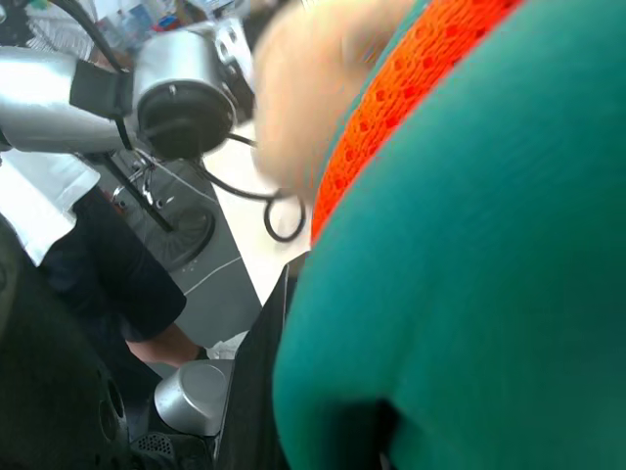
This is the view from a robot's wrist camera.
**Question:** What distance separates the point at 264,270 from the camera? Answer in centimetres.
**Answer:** 35.5 centimetres

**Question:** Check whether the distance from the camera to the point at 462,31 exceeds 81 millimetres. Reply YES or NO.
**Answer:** NO

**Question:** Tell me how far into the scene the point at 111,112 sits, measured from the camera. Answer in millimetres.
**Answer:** 268 millimetres

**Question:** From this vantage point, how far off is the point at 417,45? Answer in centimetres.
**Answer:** 6.6 centimetres

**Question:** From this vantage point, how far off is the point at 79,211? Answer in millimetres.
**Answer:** 691 millimetres

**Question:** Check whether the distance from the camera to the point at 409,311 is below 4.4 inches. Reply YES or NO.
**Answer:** YES

